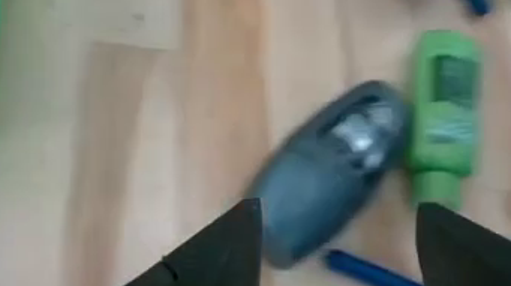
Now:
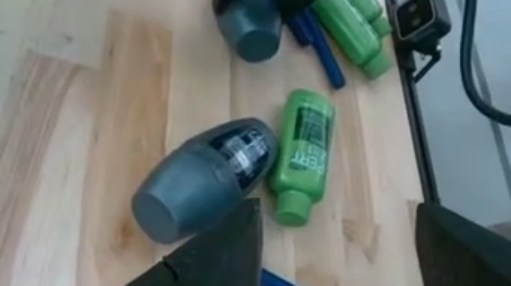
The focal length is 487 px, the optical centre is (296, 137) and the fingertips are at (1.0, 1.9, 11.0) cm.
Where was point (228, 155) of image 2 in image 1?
[347, 144]
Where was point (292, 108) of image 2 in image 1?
[426, 58]
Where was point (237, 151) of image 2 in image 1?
[358, 136]
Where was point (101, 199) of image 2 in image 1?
[199, 211]
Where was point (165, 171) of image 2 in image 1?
[269, 176]
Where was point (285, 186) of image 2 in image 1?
[423, 166]
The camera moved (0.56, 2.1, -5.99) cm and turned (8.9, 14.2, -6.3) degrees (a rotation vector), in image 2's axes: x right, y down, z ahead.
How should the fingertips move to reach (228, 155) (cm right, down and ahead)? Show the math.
Same point in image 1: (347, 144)
Lens distortion: small
Without the rotation = (347, 144) rotated by (-8.9, -14.2, 6.3) degrees = (220, 220)
Shift in y = 220 − 155 = 65 px
Pixels from centre = 220 − 137 = 83 px
Depth = (focal length × move down − pixels from centre × move ahead) / shift = (487 × 2.1 − 83 × (-5.99)) / 65 = (1022.7 − (-497.17)) / 65 = 1519.87 / 65 = 23.4 cm
Right of the camera = (x − centre x) × depth / focal length = (228 − 296) × 23.4 / 487 = -3.3 cm
Down from the camera = (y − centre y) × depth / focal length = (155 − 137) × 23.4 / 487 = 0.9 cm
From the fingertips = (right, down, depth) − fingertips = (-3.3, 0.9, 23.4) − (1.0, 1.9, 11.0) = (-4.3, -1.0, 12.4) cm
Would the fingertips close on that exact spot? no
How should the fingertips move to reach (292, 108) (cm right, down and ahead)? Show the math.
Same point in image 1: (426, 58)
Lens distortion: small
Without the rotation = (426, 58) rotated by (-8.9, -14.2, 6.3) degrees = (305, 143)
Shift in y = 143 − 108 = 35 px
Pixels from centre = 143 − 137 = 6 px
Depth = (focal length × move down − pixels from centre × move ahead) / shift = (487 × 2.1 − 6 × (-5.99)) / 35 = (1022.7 − (-35.94)) / 35 = 1058.64 / 35 = 30.2 cm
Right of the camera = (x − centre x) × depth / focal length = (292 − 296) × 30.2 / 487 = -0.2 cm
Down from the camera = (y − centre y) × depth / focal length = (108 − 137) × 30.2 / 487 = -1.8 cm
From the fingertips = (right, down, depth) − fingertips = (-0.2, -1.8, 30.2) − (1.0, 1.9, 11.0) = (-1.2, -3.7, 19.2) cm
Would the fingertips close on that exact spot? no
